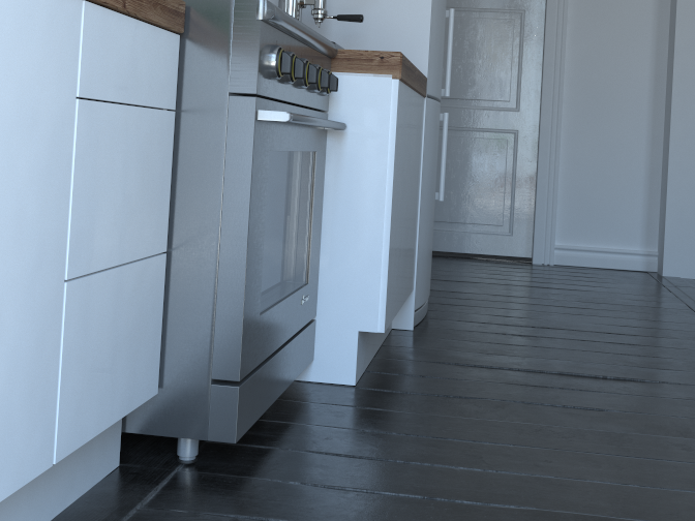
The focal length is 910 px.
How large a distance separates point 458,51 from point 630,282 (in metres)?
1.69

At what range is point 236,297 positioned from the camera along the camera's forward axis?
5.70 feet

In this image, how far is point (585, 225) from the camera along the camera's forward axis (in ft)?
17.2

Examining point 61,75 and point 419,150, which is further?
point 419,150

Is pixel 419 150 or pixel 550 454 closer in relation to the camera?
pixel 550 454

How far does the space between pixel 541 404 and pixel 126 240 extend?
49.2 inches

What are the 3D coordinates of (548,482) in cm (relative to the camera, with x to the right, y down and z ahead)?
(39, 42, 181)

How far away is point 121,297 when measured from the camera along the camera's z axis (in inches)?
61.1

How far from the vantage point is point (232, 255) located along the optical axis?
173 cm

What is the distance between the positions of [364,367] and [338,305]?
10.1 inches

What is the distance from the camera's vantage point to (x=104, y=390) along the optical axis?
153 cm

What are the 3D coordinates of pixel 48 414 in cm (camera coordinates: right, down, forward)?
(-42, 21, 134)

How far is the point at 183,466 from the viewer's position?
5.95 ft

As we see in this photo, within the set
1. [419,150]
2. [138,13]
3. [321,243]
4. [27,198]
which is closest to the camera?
[27,198]

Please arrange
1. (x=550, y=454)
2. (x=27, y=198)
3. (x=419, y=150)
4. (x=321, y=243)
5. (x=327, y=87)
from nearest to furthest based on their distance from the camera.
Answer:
(x=27, y=198)
(x=550, y=454)
(x=327, y=87)
(x=321, y=243)
(x=419, y=150)

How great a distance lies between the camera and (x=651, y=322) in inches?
142

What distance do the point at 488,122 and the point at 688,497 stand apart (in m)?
3.79

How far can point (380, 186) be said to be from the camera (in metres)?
2.38

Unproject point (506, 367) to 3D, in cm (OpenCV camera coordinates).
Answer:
(47, 31, 272)

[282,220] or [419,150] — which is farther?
[419,150]

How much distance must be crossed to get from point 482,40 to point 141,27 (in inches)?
160

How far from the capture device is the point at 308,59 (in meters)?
2.09

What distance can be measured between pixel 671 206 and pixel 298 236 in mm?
3400
